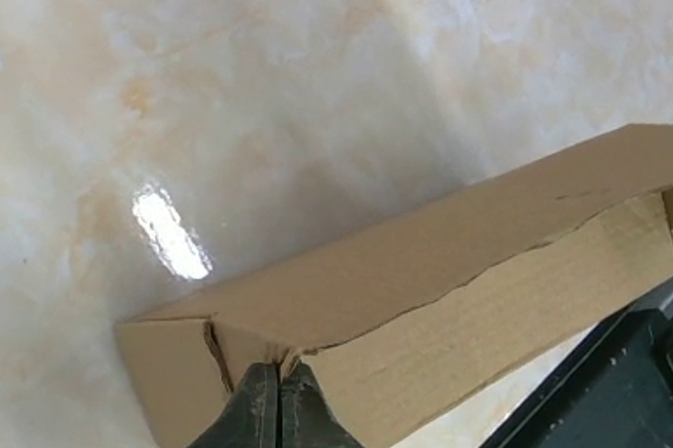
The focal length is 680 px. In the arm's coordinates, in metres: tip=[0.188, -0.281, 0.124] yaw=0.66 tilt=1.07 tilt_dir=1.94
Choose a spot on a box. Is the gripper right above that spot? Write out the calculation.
Box: at (370, 288)
Going straight down, the gripper lands at: (204, 381)
Offset right in the picture ~ 0.019 m
Offset up in the picture ~ 0.021 m
Picture right, in the arm's axes = (cos(yaw), sin(yaw)) = (cos(0.66), sin(0.66)) = (0.790, 0.613)
Picture up, in the arm's axes = (-sin(yaw), cos(yaw)) = (-0.613, 0.790)
Move = offset right * picture right + offset up * picture up = 0.019 * (0.790, 0.613) + 0.021 * (-0.613, 0.790) = (0.002, 0.028) m
Target = tip + move = (0.188, -0.281) + (0.002, 0.028) = (0.190, -0.253) m
Length of the move = sqrt(0.002**2 + 0.028**2) = 0.028 m
Lined up (within 0.02 m)? 0.028 >= 0.02, so no
